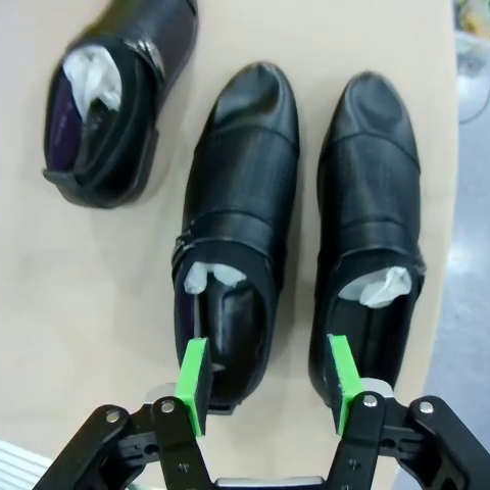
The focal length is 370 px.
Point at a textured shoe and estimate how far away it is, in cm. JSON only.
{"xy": [371, 265], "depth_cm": 22.1}
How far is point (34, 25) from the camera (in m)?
0.30
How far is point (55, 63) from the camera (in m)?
0.31
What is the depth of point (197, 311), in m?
0.23
